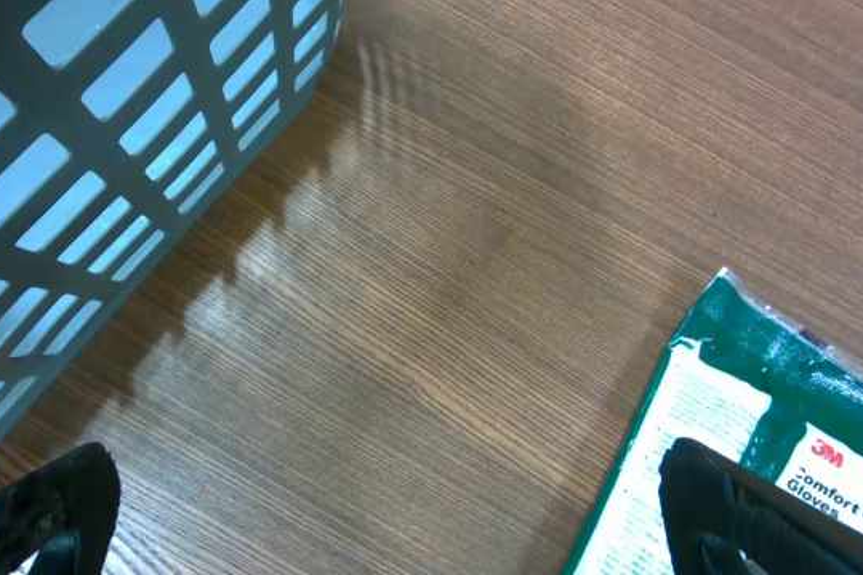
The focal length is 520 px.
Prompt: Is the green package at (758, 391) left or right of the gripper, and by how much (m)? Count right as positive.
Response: 0.18

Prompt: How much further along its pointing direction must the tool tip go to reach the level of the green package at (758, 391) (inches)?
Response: 5

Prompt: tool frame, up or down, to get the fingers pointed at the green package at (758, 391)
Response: down

